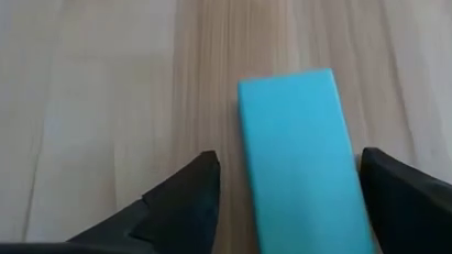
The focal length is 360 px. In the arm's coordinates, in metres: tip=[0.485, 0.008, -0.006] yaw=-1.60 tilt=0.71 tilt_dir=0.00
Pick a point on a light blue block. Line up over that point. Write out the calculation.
Light blue block: pixel (317, 252)
Going straight down, the gripper lands at: (294, 168)
Gap right in the image ≈ 0.003 m
Gap up in the image ≈ -0.023 m
Image right, in the arm's axes = (cos(yaw), sin(yaw)) = (cos(-1.60), sin(-1.60)) = (-0.029, -1.000)
Image up, in the arm's axes = (-sin(yaw), cos(yaw)) = (1.000, -0.029)
Move = gap right × image right + gap up × image up = 0.003 × (-0.029, -1.000) + (-0.023) × (1.000, -0.029) = (-0.023, -0.002) m
Target = tip + move = (0.485, 0.008) + (-0.023, -0.002) = (0.462, 0.006) m
Length of the move = √((-0.023)² + (-0.002)²) = 0.023 m
Lined up already (within 0.02 m)? 0.023 ≥ 0.02, so no
